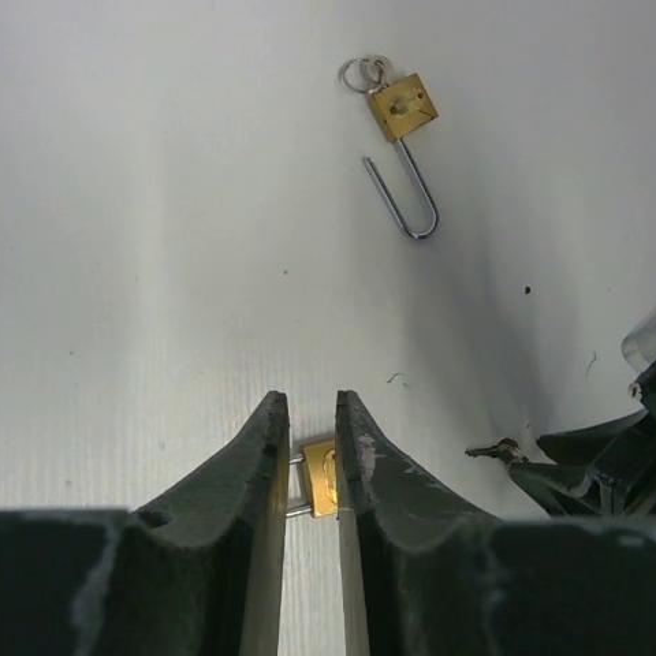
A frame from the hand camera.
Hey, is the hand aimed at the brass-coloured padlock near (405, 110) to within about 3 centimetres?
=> no
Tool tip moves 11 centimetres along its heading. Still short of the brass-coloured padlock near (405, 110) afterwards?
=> yes
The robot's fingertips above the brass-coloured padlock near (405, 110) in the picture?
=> no
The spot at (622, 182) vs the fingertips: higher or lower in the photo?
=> higher
